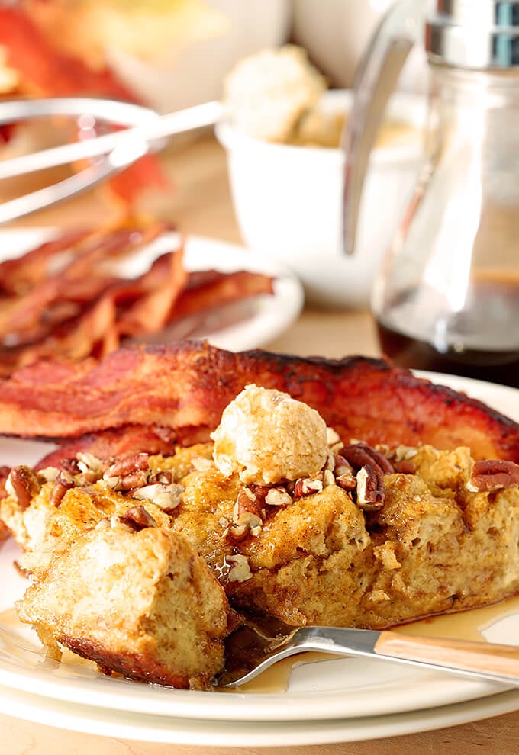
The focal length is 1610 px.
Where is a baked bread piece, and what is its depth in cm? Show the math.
Location: (133, 606)
Opposite edges: (41, 577), (226, 634)
Apparent span = √((226 - 41)² + (634 - 577)²) = 194 px
True span ≈ 5.3 cm
Distance from the camera = focal length × true span / apparent span = 1610 × 5.3 / 194 = 44.0 cm
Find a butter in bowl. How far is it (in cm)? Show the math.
Location: (312, 174)
Opposite edges: (264, 53), (367, 304)
Apparent span = √((367 - 264)² + (304 - 53)²) = 271 px
True span ≈ 13.3 cm
Distance from the camera = focal length × true span / apparent span = 1610 × 13.3 / 271 = 79.0 cm
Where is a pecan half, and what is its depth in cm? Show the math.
Location: (366, 457)
Opposite edges: (342, 449), (394, 467)
Apparent span = √((394 - 342)² + (467 - 449)²) = 55 px
True span ≈ 1.7 cm
Distance from the camera = focal length × true span / apparent span = 1610 × 1.7 / 55 = 49.8 cm
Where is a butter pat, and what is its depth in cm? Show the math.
Location: (269, 438)
Opposite edges: (211, 435), (326, 441)
Apparent span = √((326 - 211)² + (441 - 435)²) = 115 px
True span ≈ 3.4 cm
Distance from the camera = focal length × true span / apparent span = 1610 × 3.4 / 115 = 47.6 cm
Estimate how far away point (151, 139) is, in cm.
87.1
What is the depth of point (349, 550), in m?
0.475
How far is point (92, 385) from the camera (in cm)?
57.6
